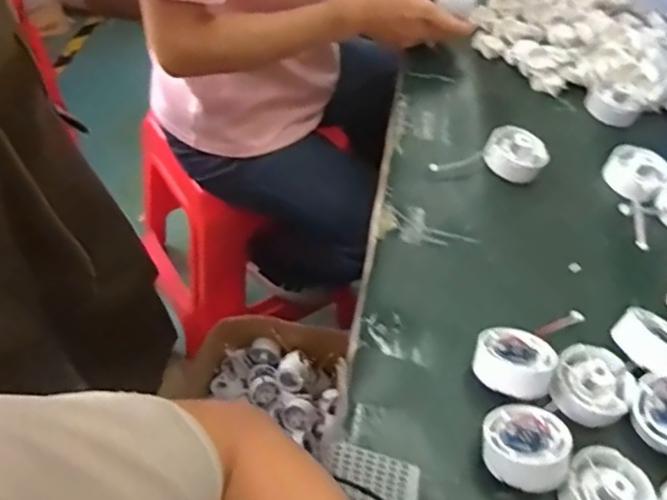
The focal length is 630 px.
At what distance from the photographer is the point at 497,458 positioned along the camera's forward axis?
1.366ft

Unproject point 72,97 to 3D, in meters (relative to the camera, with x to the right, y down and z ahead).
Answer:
(-0.804, -0.469, 1.889)

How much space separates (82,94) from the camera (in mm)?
1891

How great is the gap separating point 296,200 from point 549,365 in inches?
24.37

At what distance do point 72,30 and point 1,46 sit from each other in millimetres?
1829

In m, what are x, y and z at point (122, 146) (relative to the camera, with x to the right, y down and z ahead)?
(-0.648, -0.317, 1.890)

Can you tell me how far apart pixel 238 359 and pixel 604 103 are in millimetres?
711

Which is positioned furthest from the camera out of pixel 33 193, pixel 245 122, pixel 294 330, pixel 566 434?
pixel 294 330

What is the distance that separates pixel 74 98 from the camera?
1889mm

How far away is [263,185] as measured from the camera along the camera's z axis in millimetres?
962

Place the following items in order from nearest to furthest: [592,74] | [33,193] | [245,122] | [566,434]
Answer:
[566,434] → [33,193] → [592,74] → [245,122]

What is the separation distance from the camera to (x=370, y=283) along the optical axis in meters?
0.519

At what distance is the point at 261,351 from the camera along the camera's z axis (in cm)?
110.1

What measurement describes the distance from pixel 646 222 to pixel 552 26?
0.303 metres

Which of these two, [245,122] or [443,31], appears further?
[245,122]

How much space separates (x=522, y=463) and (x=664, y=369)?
14.3cm

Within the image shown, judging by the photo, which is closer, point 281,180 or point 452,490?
point 452,490

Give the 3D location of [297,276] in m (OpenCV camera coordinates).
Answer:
(-0.068, 0.049, 1.161)

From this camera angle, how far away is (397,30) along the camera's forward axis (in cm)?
72.5

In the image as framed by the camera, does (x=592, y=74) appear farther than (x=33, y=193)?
Yes

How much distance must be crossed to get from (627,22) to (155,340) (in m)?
0.891

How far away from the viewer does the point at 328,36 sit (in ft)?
2.370

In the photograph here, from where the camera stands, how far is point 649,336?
0.484 metres
